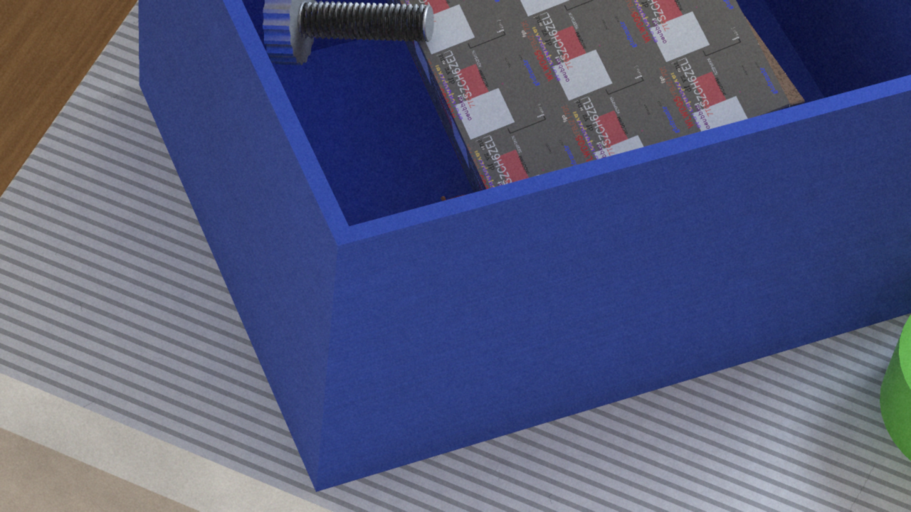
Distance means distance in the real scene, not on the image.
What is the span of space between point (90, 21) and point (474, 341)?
4.091ft

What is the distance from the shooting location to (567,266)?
132.1 centimetres

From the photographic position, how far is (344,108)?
1560 millimetres

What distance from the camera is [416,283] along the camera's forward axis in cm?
127.9

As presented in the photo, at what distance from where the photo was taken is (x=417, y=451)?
1411mm

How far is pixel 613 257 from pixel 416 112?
26.7 cm

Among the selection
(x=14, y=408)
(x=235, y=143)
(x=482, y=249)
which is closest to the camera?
(x=14, y=408)

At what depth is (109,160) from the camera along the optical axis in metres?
1.524

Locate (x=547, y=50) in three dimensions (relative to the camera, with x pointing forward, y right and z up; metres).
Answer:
(1.358, 0.048, 0.106)

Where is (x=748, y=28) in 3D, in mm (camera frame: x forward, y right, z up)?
(1354, 151, 118)

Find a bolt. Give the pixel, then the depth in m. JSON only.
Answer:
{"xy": [340, 21], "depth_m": 1.360}

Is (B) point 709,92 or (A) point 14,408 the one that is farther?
(B) point 709,92

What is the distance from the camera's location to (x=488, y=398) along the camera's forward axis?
1.396m

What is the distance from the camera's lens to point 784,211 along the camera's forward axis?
1.363 meters

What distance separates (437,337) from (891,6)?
13.98 inches

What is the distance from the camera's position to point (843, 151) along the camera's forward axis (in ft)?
4.391

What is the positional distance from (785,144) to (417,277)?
19.9 cm

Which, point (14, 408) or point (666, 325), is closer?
point (14, 408)
